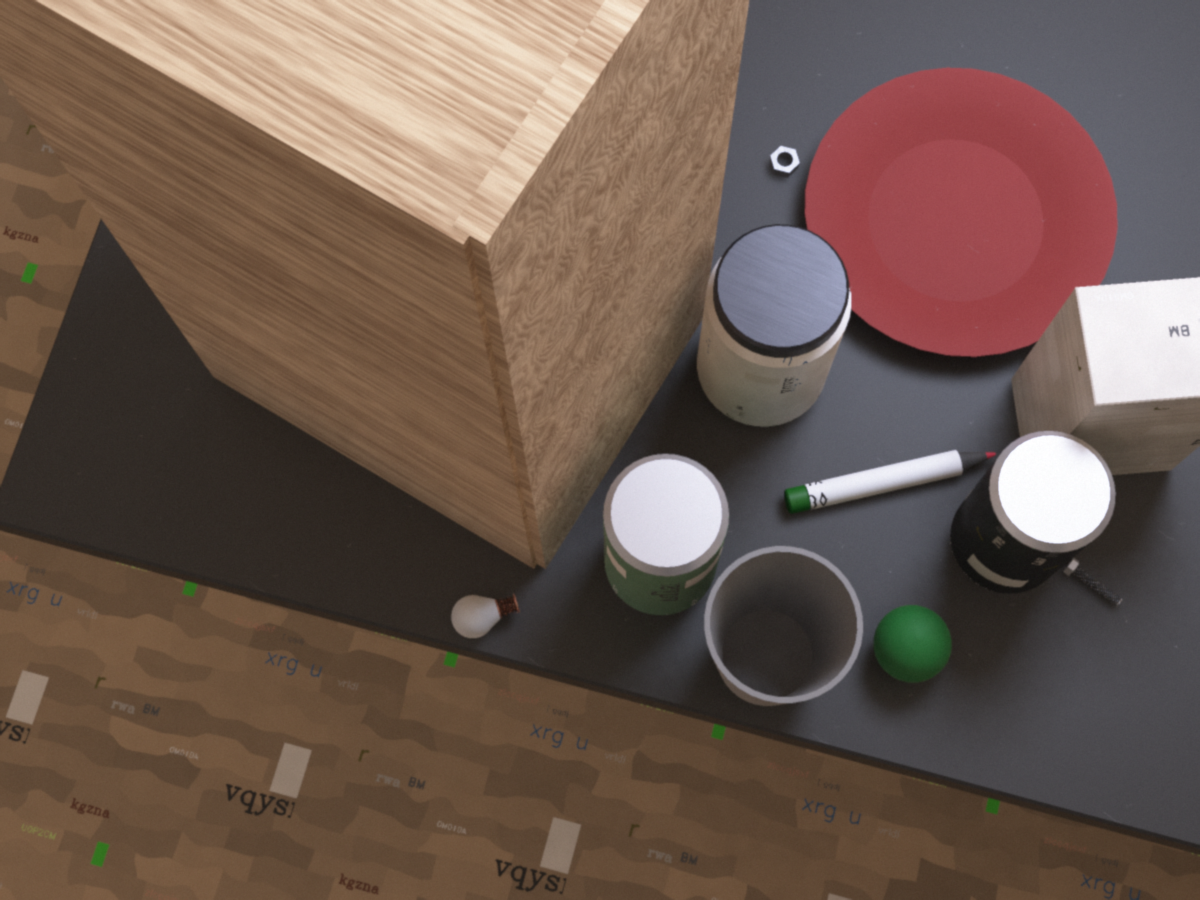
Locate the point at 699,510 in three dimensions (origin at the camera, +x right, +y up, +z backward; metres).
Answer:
(0.052, -0.032, -0.923)

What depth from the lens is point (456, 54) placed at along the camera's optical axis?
0.575 m

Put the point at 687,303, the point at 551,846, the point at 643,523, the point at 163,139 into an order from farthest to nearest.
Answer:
the point at 551,846
the point at 687,303
the point at 643,523
the point at 163,139

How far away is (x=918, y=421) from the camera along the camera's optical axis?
1062 millimetres

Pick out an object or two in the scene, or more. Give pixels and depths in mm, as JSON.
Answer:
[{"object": "ball", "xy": [912, 643], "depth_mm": 982}, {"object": "jar", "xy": [772, 324], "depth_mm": 933}]

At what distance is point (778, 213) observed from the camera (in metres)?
1.099

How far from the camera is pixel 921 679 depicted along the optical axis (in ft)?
3.259

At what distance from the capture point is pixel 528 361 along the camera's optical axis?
2.301ft

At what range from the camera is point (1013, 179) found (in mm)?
1099

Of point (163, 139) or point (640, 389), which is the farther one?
point (640, 389)

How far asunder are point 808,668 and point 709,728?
0.669 meters

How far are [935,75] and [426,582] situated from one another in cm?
44.6

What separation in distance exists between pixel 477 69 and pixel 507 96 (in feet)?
0.046

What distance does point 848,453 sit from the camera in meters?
1.057

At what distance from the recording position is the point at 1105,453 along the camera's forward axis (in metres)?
0.999

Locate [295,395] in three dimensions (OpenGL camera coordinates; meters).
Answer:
(-0.168, 0.030, -0.971)

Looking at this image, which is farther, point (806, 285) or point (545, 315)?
point (806, 285)

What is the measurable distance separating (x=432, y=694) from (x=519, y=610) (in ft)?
2.214
